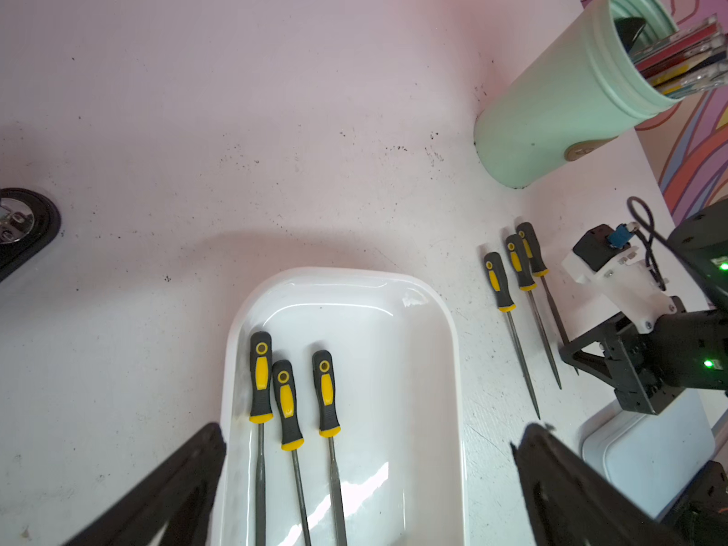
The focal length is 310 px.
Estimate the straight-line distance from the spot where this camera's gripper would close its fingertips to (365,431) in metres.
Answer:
0.19

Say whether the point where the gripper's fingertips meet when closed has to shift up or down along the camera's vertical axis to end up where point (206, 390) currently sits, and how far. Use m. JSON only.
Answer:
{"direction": "down", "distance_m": 0.033}

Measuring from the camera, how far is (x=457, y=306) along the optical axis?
0.32m

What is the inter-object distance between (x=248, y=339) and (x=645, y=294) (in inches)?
13.63

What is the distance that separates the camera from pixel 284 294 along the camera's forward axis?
0.782 feet

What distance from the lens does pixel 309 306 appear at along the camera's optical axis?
26.5 centimetres

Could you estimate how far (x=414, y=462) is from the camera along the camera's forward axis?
10.68 inches

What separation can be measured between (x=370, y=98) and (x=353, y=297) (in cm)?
20.9

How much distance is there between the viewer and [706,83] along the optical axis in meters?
0.22

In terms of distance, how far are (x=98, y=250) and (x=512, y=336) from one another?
38.4 cm

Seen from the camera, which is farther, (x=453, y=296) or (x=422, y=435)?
(x=453, y=296)

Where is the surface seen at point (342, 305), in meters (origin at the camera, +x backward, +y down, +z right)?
(-0.274, 0.028, -0.019)

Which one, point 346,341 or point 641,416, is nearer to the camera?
point 346,341

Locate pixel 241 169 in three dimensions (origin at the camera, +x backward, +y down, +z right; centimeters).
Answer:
(-27.0, -8.5, -10.8)

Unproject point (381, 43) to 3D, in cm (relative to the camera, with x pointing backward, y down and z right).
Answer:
(-35.0, -25.0, 2.1)

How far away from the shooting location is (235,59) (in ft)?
0.94

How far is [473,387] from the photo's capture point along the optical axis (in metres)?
0.31

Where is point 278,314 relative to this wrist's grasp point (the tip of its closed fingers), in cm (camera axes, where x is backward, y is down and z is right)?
(-16.1, -1.7, -7.3)

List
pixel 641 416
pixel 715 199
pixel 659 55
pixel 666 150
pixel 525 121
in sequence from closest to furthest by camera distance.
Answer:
pixel 659 55 → pixel 525 121 → pixel 641 416 → pixel 715 199 → pixel 666 150

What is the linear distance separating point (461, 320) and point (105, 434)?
0.30 meters

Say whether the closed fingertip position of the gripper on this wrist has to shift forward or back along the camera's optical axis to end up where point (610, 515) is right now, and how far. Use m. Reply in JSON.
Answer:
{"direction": "back", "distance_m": 0.036}

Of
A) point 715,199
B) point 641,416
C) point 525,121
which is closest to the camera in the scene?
point 525,121

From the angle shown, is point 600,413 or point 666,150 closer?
point 600,413

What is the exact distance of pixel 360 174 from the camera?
0.31 metres

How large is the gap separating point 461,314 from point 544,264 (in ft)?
0.40

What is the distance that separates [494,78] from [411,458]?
442mm

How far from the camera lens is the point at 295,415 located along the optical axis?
23.7cm
